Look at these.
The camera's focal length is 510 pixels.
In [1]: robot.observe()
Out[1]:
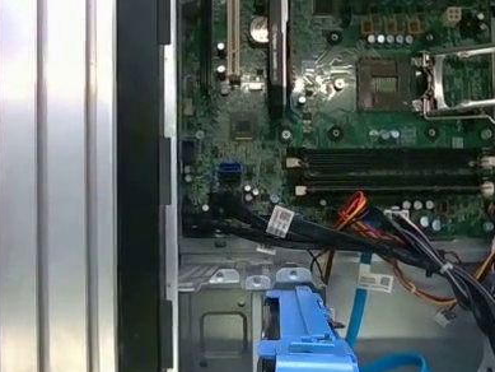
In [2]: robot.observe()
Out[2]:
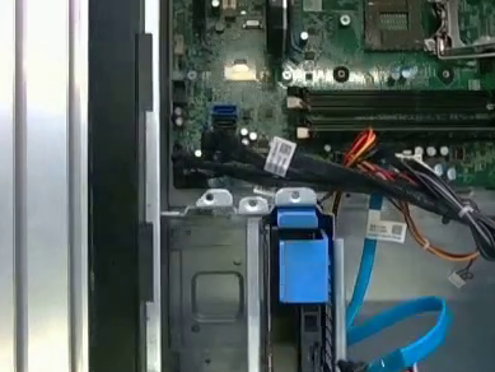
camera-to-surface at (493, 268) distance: 14 in
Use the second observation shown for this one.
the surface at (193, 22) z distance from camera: 14 in
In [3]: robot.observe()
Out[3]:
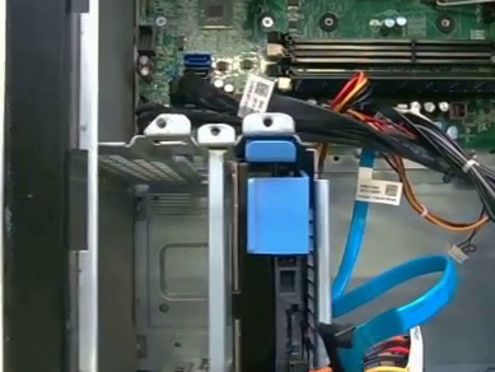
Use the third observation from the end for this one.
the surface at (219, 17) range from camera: 16 in
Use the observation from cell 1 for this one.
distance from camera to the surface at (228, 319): 16 in
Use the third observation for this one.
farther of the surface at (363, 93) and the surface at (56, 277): the surface at (363, 93)
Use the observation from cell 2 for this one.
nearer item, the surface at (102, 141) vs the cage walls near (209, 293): the surface at (102, 141)
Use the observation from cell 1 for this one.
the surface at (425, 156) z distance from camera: 15 in
